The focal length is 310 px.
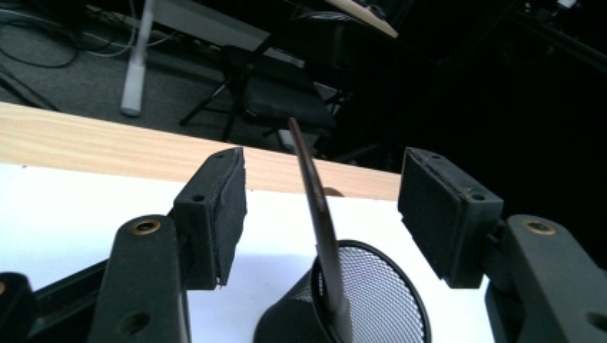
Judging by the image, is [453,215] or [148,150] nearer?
[453,215]

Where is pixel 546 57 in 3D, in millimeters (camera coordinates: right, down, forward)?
(818, -383, 1036)

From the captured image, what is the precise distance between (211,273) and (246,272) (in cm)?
21.4

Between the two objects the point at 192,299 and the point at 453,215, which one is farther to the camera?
the point at 192,299

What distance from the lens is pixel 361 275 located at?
0.775 feet

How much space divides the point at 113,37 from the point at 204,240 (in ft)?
6.148

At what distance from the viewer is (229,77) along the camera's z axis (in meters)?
1.004

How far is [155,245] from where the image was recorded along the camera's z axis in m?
0.061

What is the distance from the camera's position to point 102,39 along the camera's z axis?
1503mm

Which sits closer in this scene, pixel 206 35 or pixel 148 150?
pixel 148 150

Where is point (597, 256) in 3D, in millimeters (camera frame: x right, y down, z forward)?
(832, 241, 872)

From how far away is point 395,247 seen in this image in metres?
0.410

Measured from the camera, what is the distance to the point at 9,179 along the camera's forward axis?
0.232 m

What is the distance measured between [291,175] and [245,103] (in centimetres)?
58.4

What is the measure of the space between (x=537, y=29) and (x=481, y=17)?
0.592 ft

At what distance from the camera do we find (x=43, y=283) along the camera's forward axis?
0.198m

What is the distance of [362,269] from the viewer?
23.4 cm

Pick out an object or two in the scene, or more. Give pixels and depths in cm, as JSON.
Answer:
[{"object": "thin dark comb", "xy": [319, 222], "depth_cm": 10.3}]
